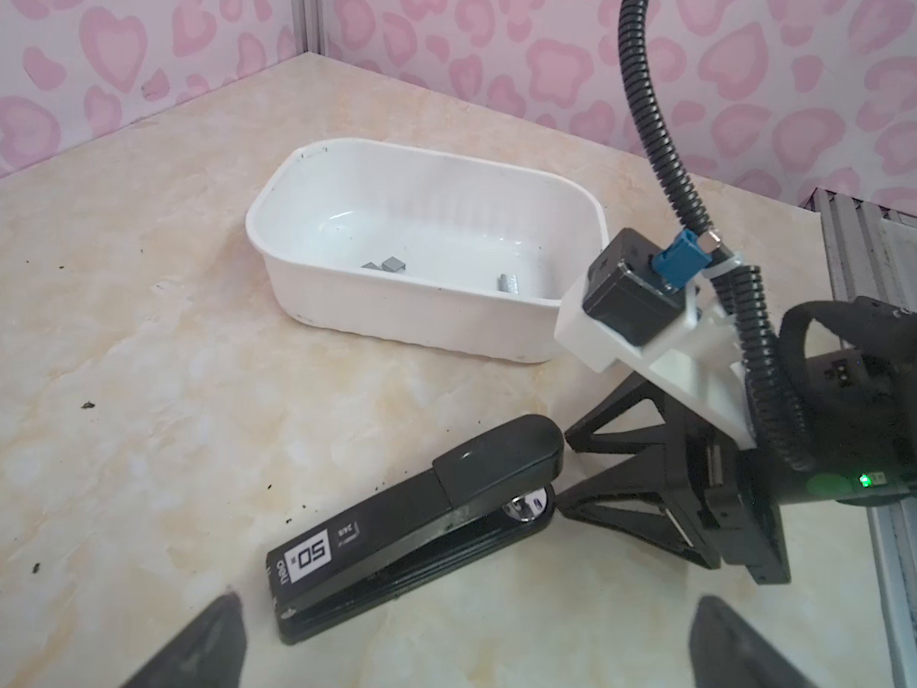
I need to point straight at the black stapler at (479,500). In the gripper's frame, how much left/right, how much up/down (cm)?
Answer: Right by 0.9 centimetres / down by 7.5 centimetres.
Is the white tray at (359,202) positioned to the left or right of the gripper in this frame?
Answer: Left.
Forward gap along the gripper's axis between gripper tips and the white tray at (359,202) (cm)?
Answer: 38.8 centimetres.
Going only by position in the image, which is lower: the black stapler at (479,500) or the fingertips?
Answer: The fingertips.
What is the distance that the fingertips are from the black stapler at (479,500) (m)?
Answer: 0.133 metres.
